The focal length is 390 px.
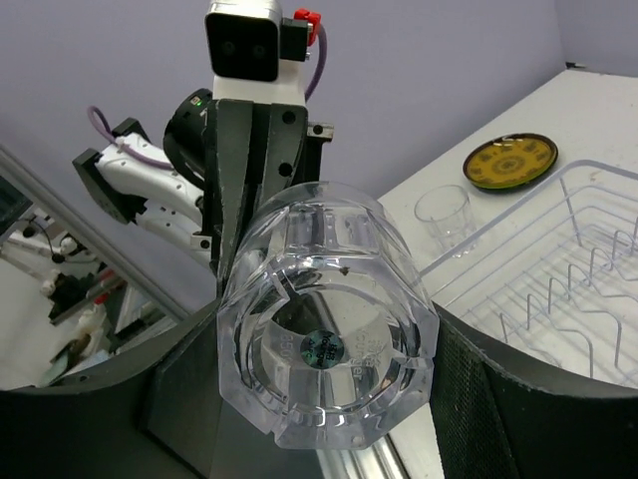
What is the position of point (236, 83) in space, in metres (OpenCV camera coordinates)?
(-0.053, -0.096, 0.230)

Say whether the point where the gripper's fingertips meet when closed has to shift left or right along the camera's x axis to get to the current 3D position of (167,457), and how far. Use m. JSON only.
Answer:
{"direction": "left", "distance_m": 0.033}

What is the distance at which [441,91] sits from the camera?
2.710 feet

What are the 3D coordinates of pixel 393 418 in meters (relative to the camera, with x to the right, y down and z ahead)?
(0.020, 0.053, 0.120)

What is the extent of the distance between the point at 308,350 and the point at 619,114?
77.5cm

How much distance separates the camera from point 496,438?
0.079m

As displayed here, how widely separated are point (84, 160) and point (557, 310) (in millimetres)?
589

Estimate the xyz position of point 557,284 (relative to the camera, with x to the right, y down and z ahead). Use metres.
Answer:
(0.296, 0.050, 0.498)

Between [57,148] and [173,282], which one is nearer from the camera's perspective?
[57,148]

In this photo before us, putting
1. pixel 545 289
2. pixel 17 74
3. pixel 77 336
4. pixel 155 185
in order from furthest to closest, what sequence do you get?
pixel 77 336
pixel 17 74
pixel 545 289
pixel 155 185

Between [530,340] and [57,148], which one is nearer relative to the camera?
[530,340]

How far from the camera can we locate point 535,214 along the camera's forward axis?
597mm

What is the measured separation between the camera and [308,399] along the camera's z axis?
12.0cm

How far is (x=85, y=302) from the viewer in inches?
55.45

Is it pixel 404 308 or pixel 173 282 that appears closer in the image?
pixel 404 308

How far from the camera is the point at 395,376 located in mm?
118

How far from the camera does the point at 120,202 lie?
19.44 inches

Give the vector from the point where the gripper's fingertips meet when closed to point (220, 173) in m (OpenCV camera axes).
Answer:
(-0.055, -0.056, 0.057)

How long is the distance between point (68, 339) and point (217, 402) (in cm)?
165.9

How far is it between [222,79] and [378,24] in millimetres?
605

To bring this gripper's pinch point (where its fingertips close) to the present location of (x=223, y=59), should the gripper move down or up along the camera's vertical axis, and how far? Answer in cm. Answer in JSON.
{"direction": "up", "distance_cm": 12.4}

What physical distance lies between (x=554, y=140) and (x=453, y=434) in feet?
2.406

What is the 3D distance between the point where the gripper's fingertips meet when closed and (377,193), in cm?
77.6

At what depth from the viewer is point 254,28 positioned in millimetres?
209

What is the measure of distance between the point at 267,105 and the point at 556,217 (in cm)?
51.0

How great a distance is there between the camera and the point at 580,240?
526 millimetres

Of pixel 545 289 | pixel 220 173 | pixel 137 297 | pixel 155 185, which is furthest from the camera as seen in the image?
pixel 137 297
